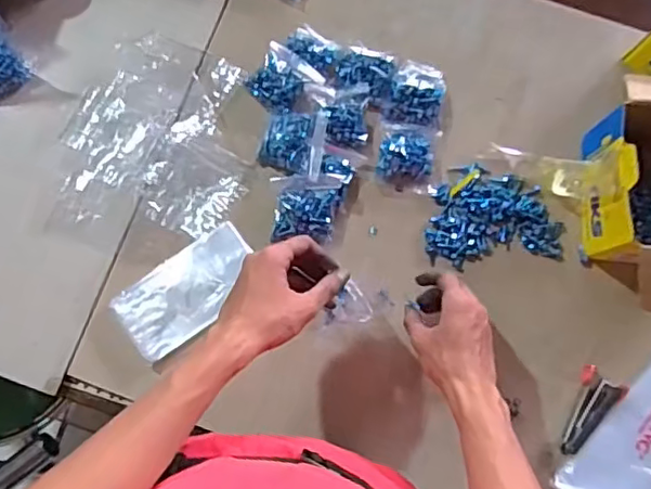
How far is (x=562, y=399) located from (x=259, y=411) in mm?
313

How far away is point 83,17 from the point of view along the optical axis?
2.383 feet

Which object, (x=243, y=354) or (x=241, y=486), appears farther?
(x=243, y=354)

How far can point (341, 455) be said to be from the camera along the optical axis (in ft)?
1.740

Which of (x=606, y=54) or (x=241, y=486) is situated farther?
(x=606, y=54)

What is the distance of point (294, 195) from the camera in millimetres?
684

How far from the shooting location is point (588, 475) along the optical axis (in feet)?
2.173

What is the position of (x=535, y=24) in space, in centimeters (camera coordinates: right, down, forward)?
(24.4, -25.7, 73.9)

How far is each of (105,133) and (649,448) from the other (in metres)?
0.668

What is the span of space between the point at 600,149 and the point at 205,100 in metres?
0.434

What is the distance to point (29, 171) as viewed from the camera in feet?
2.245

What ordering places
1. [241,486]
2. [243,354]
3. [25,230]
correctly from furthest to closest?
[25,230] > [243,354] > [241,486]

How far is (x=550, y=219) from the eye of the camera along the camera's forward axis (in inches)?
27.91

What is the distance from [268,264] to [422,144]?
272mm

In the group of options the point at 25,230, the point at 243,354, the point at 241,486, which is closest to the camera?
the point at 241,486

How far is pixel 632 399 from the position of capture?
0.677 metres

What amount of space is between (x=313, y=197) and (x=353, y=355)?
17.3 centimetres

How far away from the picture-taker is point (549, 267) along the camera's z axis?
27.54 inches

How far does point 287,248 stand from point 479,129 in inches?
12.76

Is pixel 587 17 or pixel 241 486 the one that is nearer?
pixel 241 486

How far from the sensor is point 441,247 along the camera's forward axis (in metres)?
0.694

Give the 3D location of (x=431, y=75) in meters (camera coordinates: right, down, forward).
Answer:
(0.122, -0.196, 0.731)

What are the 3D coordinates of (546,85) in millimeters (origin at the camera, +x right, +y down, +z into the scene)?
(257, -186, 743)
